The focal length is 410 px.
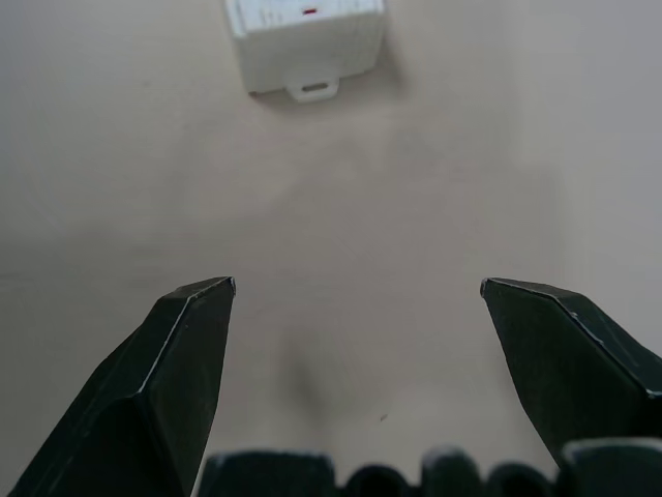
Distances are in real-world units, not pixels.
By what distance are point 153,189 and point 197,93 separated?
44mm

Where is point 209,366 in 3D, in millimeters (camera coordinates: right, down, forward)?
(-23, 24, 82)

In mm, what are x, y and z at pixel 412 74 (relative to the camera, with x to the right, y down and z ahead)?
(37, -75, 176)

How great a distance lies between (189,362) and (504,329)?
6.8 centimetres

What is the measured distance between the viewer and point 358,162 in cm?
16.7

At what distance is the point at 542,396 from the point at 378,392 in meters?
0.08

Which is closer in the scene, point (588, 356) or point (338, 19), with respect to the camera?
point (588, 356)

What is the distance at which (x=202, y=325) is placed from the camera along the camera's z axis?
0.08 meters

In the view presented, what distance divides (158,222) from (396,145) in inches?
3.92

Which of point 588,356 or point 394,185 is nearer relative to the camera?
point 588,356

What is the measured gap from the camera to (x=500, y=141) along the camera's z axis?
0.577 feet

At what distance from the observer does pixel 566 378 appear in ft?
0.23

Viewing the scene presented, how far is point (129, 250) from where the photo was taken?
0.493ft

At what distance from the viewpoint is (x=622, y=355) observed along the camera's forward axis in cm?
6.2

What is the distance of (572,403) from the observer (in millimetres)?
70

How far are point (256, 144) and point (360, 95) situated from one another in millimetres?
49

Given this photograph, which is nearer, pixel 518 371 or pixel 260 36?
pixel 518 371

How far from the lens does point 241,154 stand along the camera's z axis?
0.16 metres

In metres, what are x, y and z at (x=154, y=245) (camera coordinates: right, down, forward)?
(-0.063, -0.001, 0.151)

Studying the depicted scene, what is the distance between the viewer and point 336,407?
0.15 m

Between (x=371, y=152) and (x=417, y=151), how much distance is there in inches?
0.76
